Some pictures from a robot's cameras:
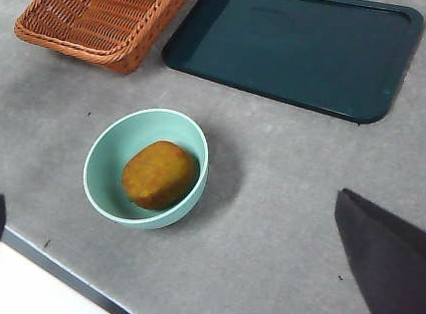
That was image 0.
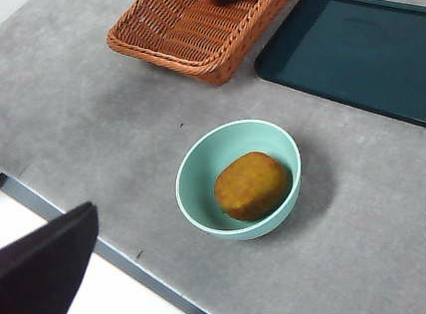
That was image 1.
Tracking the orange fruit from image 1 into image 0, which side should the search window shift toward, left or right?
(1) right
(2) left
2
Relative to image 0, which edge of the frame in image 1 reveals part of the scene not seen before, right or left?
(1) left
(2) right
1
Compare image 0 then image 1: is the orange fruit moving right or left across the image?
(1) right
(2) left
1
